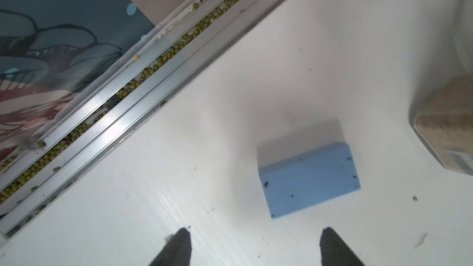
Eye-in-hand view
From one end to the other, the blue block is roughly 2.3 inches.
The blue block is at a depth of 5.0 inches.
